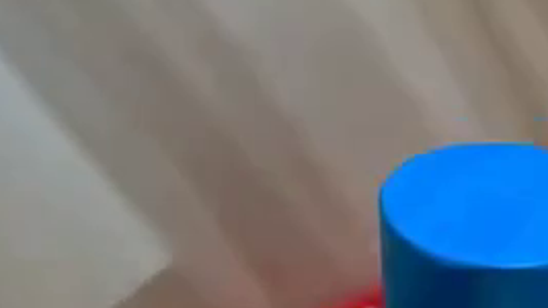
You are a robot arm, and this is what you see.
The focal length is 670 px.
the blue cylinder at (499, 270) camera range: 0.069 m
depth reading for pixel (319, 97): 0.205 m
lens-to-pixel (546, 257) distance: 0.069 m
range to pixel (122, 155): 0.209 m
pixel (144, 37) camera distance: 0.208 m
